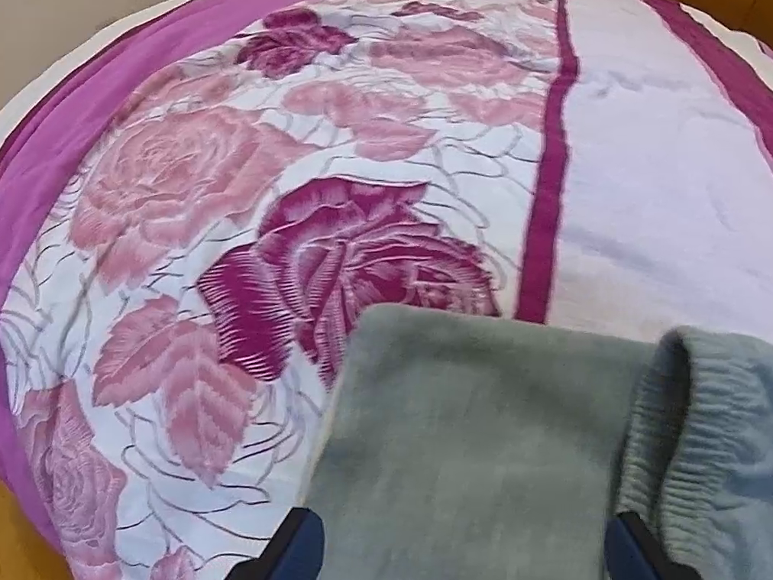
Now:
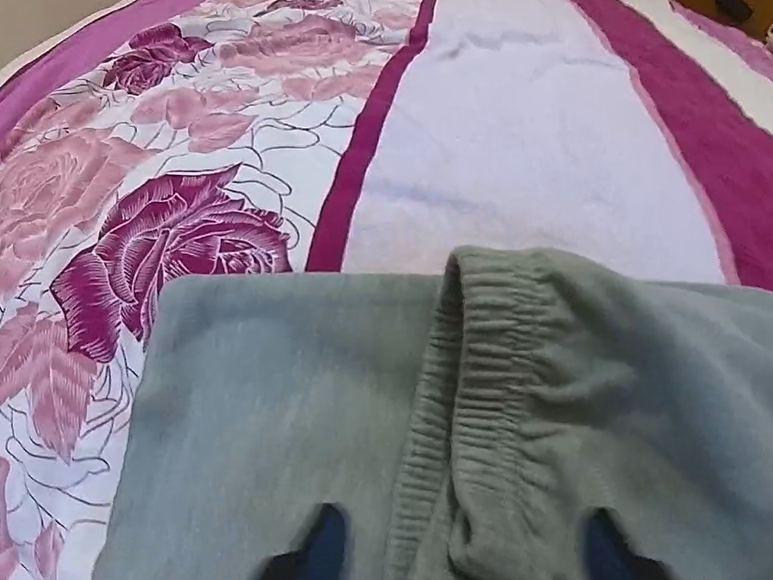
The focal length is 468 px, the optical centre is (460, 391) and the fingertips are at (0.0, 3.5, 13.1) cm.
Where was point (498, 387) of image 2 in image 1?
[705, 462]
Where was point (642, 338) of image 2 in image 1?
out of view
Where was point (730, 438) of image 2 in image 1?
out of view
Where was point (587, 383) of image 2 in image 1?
[769, 462]
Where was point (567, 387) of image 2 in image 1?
[754, 465]
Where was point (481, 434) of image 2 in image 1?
[685, 504]
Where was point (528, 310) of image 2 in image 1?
[741, 397]
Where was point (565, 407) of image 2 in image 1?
[749, 482]
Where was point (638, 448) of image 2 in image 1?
out of view
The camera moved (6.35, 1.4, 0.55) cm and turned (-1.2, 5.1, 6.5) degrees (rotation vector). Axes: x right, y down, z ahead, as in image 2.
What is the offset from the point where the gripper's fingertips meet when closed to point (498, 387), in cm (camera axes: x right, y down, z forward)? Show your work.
Match in image 1: (705, 462)
Lens distortion: too large to triangulate
Depth by eye ≈ 15.2 cm
Right of the camera = (x − centre x) × depth / focal length = (498 − 460) × 15.2 / 468 = 1.2 cm
Down from the camera = (y − centre y) × depth / focal length = (387 − 391) × 15.2 / 468 = -0.1 cm
Offset = (right, down, depth) − fingertips = (1.2, -0.1, 15.2) − (0.0, 3.5, 13.1) = (1.2, -3.6, 2.1) cm
Between the fingers? no
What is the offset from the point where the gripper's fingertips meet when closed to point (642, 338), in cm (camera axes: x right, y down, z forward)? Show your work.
Match in image 1: out of view, so can't triangulate
Depth by eye ≈ 14.8 cm
Right of the camera ≈ 6.1 cm
Down from the camera ≈ -1.8 cm
Offset = (right, down, depth) − fingertips = (6.1, -1.8, 14.8) − (0.0, 3.5, 13.1) = (6.1, -5.3, 1.7) cm
Between the fingers? no
